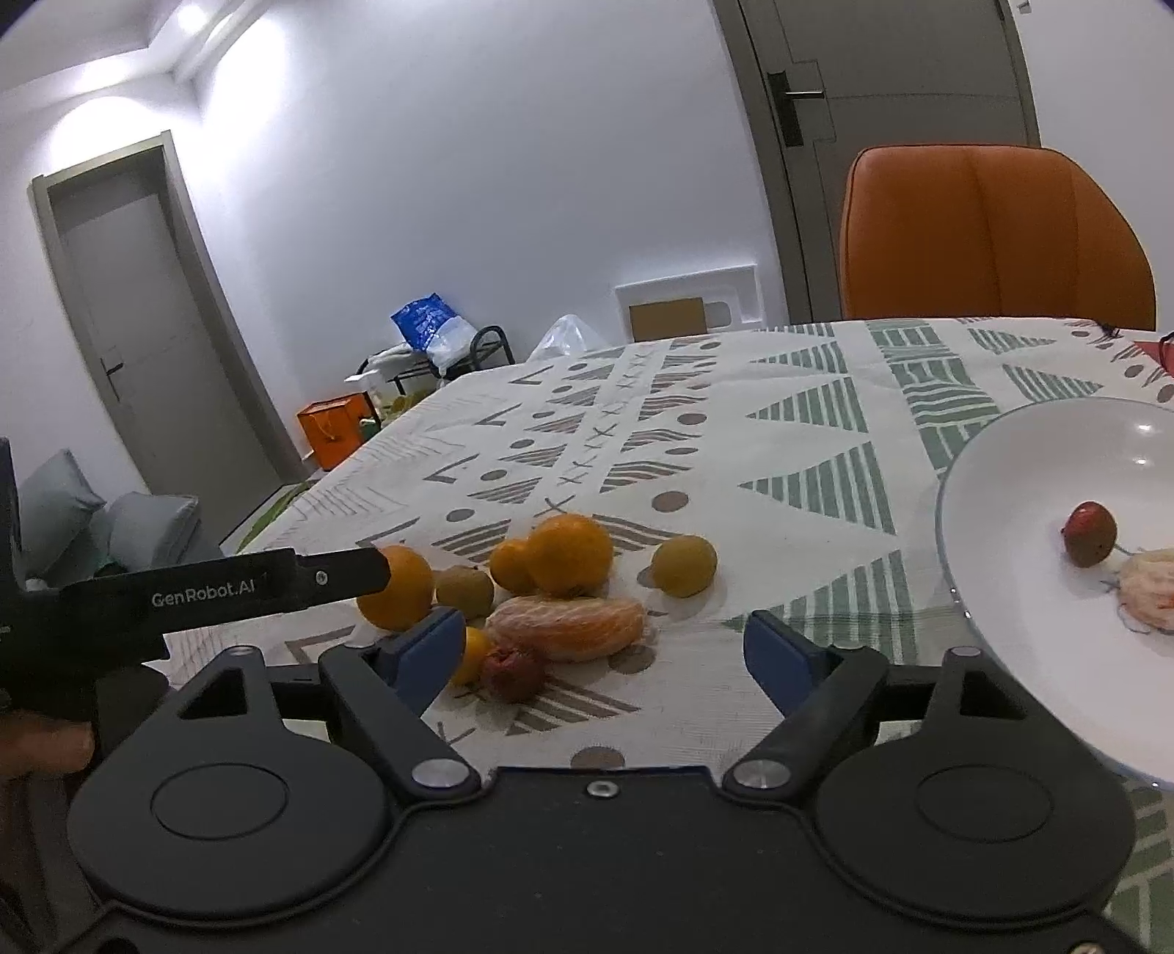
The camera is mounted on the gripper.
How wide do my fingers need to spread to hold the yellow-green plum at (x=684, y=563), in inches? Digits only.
1.0
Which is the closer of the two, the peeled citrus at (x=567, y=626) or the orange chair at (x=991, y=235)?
peeled citrus
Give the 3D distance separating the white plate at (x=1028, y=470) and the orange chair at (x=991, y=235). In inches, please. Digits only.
22.4
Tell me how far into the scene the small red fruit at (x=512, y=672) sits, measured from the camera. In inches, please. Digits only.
7.6
